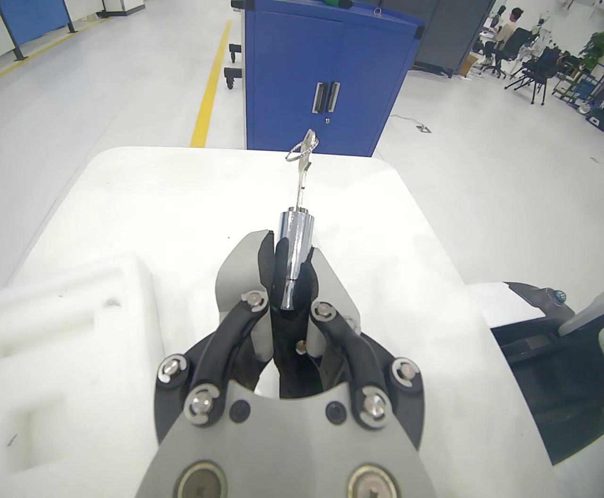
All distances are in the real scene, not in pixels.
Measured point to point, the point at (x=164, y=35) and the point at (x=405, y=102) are 3522 millimetres apart.
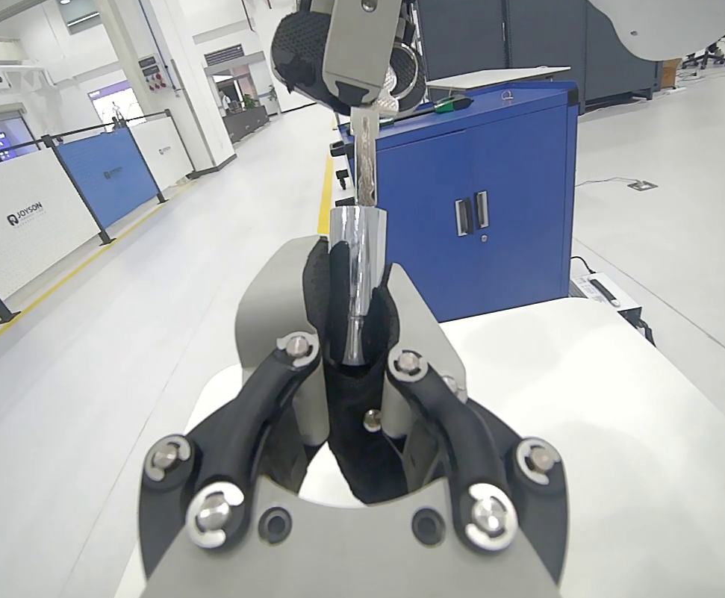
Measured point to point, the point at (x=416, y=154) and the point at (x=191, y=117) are 5566 millimetres apart.
